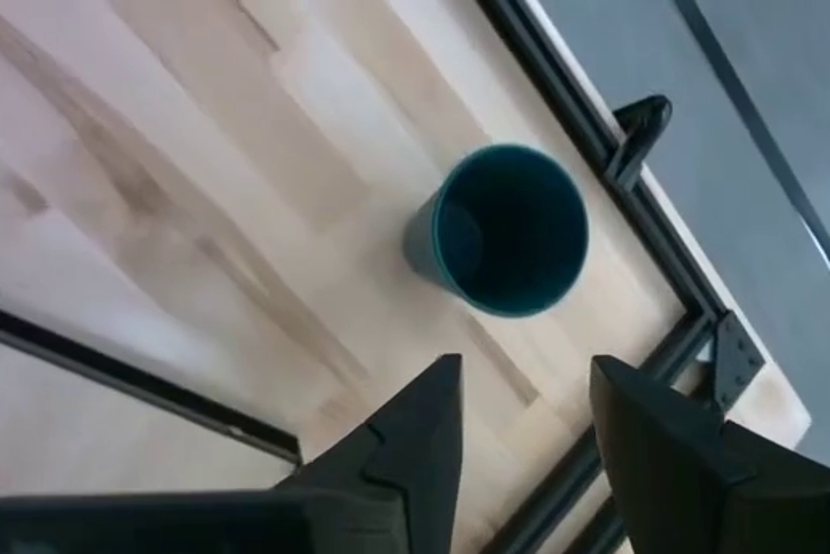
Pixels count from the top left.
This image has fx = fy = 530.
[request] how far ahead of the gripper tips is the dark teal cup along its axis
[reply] Along the tool axis, the dark teal cup sits beyond the tool tip by 23.4 centimeters.
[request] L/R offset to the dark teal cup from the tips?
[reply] In the left-right direction, the dark teal cup is displaced from the claw by 0.6 centimeters to the left.
